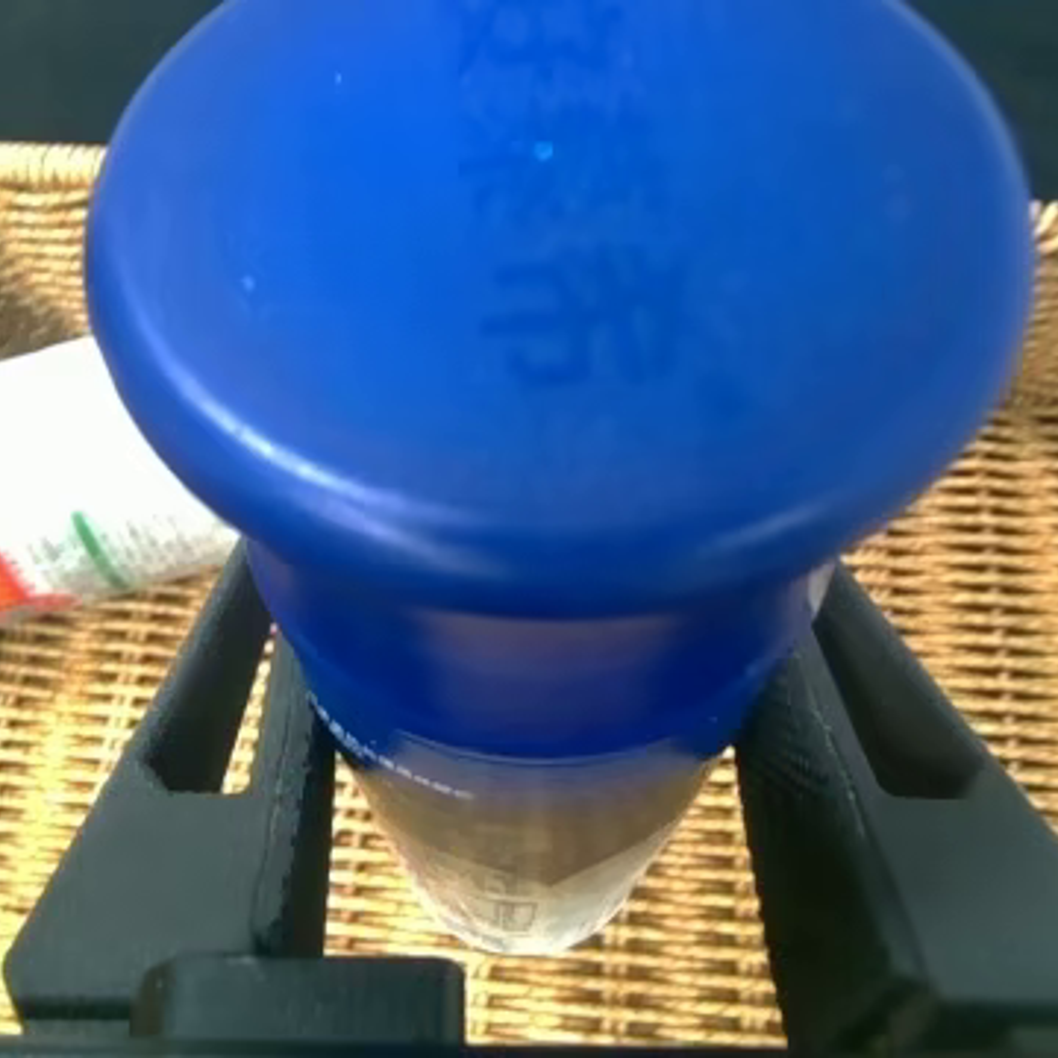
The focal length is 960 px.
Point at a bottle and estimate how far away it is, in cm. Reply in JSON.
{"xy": [559, 265], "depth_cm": 5.5}
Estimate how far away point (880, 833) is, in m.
0.078
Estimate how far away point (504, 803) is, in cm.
8.9
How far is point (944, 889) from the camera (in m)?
0.074
